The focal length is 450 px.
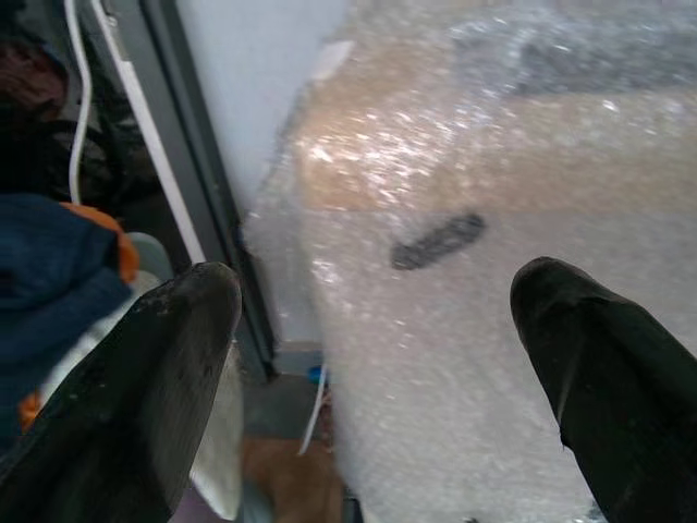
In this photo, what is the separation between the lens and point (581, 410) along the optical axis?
0.077m

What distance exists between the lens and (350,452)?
372mm

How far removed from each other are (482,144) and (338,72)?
0.274ft

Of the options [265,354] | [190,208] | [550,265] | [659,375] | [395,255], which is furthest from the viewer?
[265,354]

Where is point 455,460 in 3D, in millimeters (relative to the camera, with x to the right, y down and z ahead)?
(72, 142, 313)

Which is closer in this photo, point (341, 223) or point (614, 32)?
point (614, 32)

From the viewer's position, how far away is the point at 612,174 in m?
0.207

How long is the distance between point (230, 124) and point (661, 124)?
0.709 meters

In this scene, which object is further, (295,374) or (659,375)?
(295,374)

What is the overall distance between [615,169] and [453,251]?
3.34 inches

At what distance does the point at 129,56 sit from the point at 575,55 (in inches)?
29.33

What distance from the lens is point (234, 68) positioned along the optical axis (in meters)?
0.721

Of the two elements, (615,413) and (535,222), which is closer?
(615,413)

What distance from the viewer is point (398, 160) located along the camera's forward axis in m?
0.224

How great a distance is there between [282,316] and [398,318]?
0.781 metres

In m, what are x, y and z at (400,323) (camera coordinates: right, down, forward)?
(0.029, 0.039, 0.272)

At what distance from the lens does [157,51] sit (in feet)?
2.284

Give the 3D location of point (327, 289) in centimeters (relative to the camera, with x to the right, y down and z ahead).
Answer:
(-1.6, 1.8, 27.8)

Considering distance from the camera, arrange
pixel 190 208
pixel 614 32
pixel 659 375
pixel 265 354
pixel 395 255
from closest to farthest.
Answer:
1. pixel 659 375
2. pixel 614 32
3. pixel 395 255
4. pixel 190 208
5. pixel 265 354

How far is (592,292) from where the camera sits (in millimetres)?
78

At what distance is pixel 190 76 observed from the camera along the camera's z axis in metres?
0.708

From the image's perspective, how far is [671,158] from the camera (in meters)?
0.200

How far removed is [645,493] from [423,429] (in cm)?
26.5
